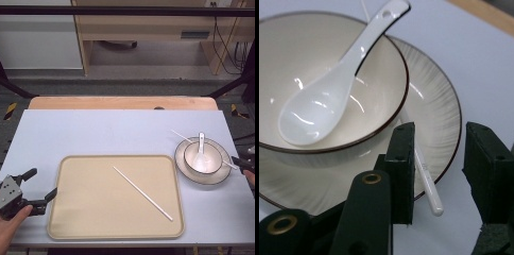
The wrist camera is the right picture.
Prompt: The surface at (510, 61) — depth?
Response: 28.1 cm

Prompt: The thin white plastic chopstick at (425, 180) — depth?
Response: 14.9 cm

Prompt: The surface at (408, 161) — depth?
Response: 7.5 cm

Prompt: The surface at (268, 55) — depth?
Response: 17.6 cm

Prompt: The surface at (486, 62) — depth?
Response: 27.4 cm

